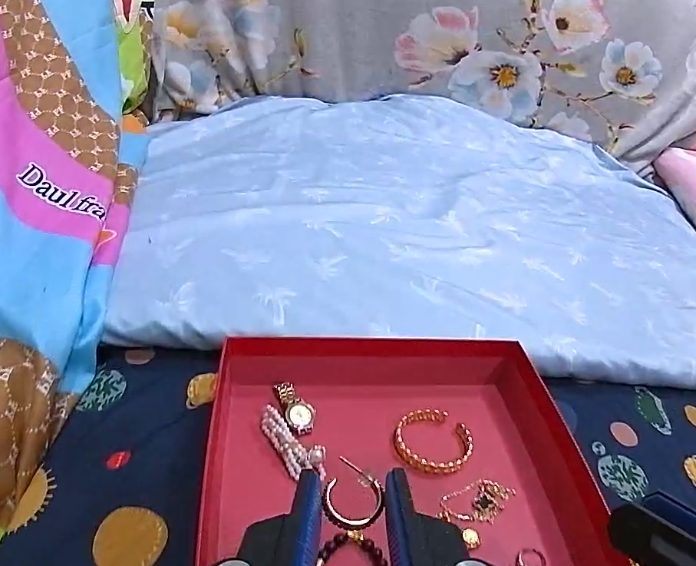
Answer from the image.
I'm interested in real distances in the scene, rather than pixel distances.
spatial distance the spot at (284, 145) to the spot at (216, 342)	52.7 cm.
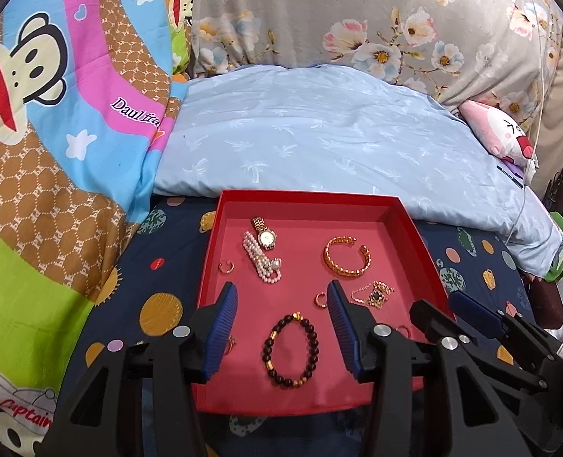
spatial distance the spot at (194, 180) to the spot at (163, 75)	35.4 cm.
